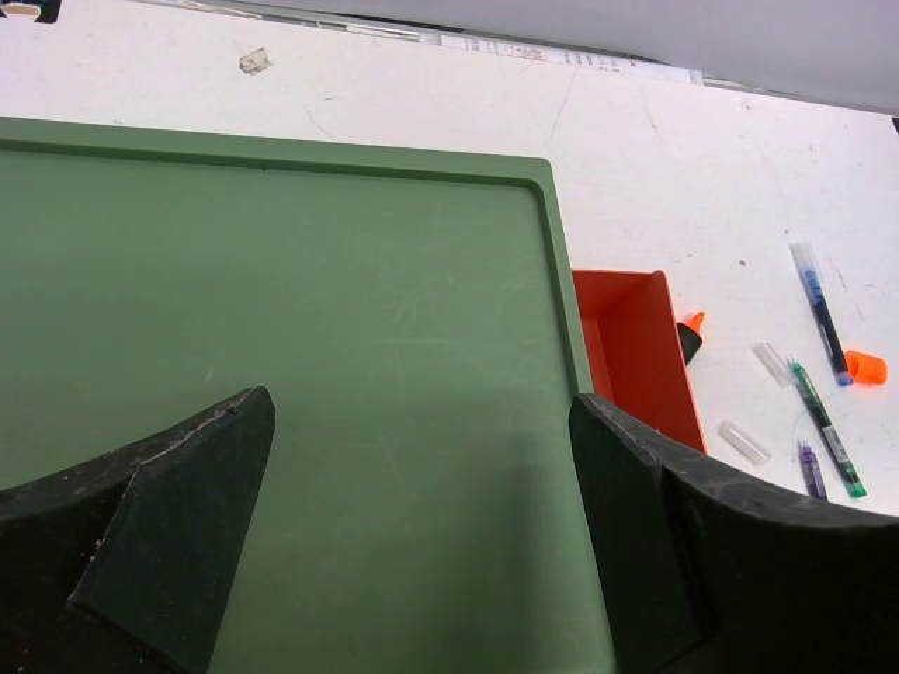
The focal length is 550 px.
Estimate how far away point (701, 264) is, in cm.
49.5
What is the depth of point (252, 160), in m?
0.178
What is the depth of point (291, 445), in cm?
15.2
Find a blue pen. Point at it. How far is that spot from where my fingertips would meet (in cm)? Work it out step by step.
Where the fingertips would meet: at (419, 404), depth ≈ 14.9 cm
Blue pen: at (804, 259), depth ≈ 52.7 cm
Ahead = object depth - fingertip depth = 52.7 - 14.9 = 37.8 cm
Right of the fingertips ≈ 35.8 cm
Down from the fingertips ≈ -9.7 cm
Straight-line distance = √(ahead² + right² + down²) = √(37.8² + 35.8² + (-9.7)²) = 53.0 cm
